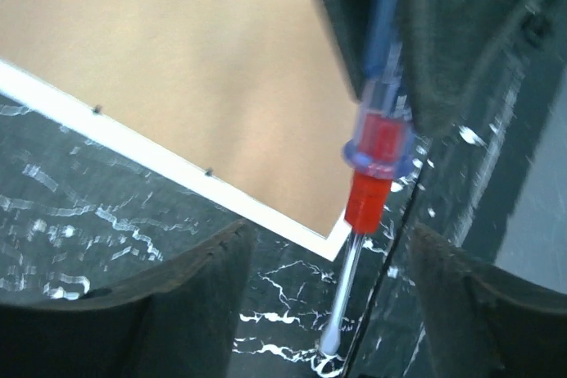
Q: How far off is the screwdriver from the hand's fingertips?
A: 5.4 cm
